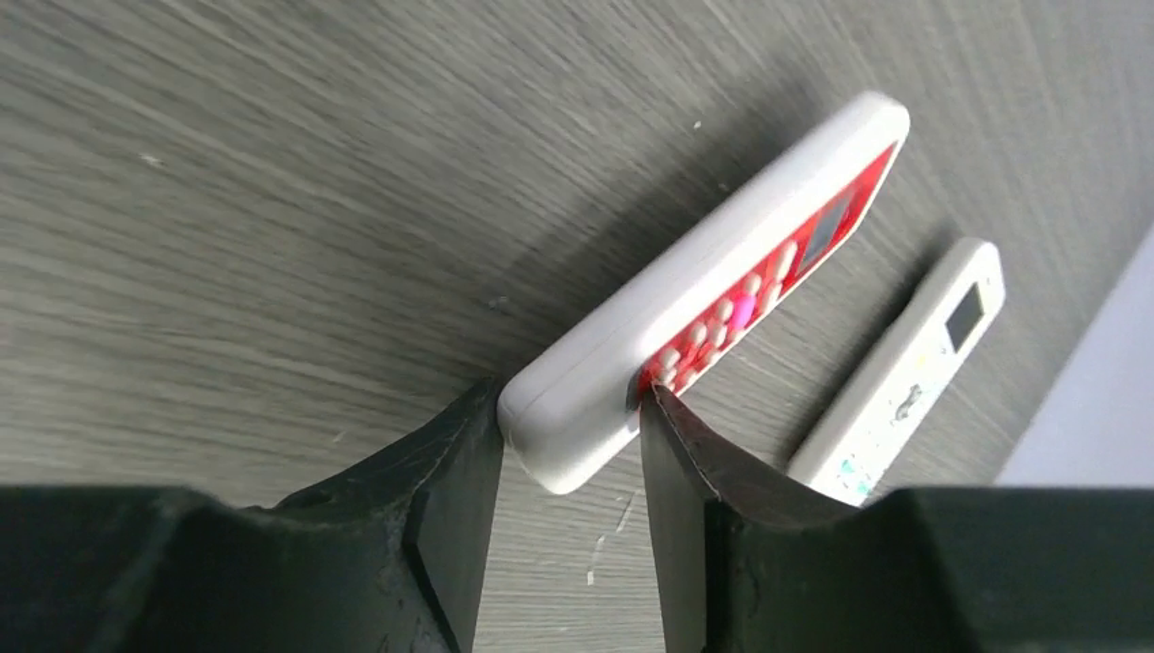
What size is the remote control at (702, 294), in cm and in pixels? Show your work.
Physical size: about 13.3 cm
Edge pixels: (519, 456), (907, 114)
Size in pixels = sqrt((907 - 519)^2 + (456 - 114)^2) = 517 px
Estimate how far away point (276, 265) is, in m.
0.114
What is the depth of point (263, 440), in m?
0.124
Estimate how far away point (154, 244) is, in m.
0.102
